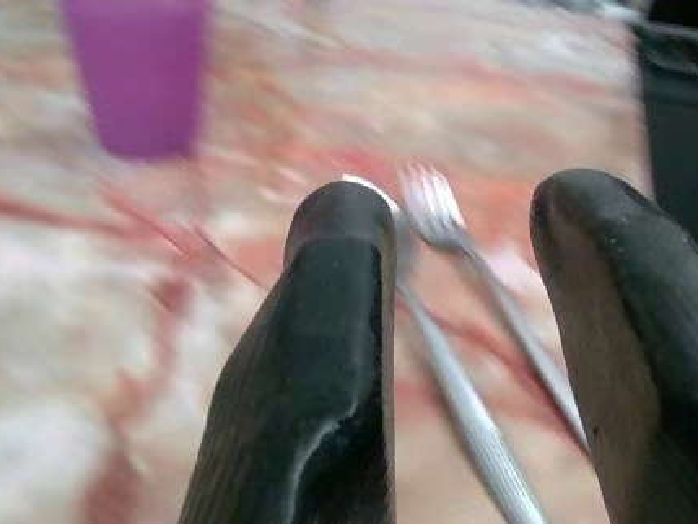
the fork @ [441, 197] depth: 33.4 centimetres
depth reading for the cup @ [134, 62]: 31.4 centimetres
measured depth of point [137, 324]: 23.8 centimetres
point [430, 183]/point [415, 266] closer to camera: point [415, 266]
